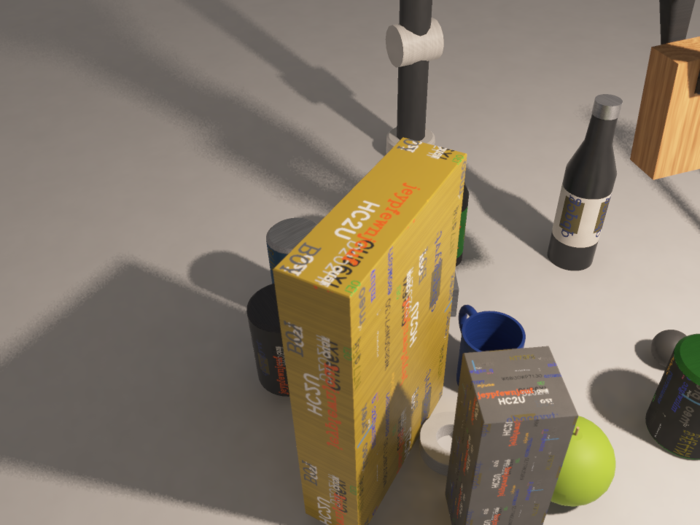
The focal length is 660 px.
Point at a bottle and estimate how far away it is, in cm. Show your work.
Location: (586, 190)
Edges: (564, 269), (612, 94)
Size in the image = √((612 − 564)² + (269 − 94)²) = 181 px
Real size ≈ 23.5 cm
Depth = focal length × real size ÷ size in the image = 660 × 23.5 ÷ 181 = 85.7 cm
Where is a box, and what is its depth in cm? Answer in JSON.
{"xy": [370, 327], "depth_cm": 45.0}
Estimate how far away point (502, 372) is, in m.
0.486
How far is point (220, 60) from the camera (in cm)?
142.1
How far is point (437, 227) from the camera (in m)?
0.514
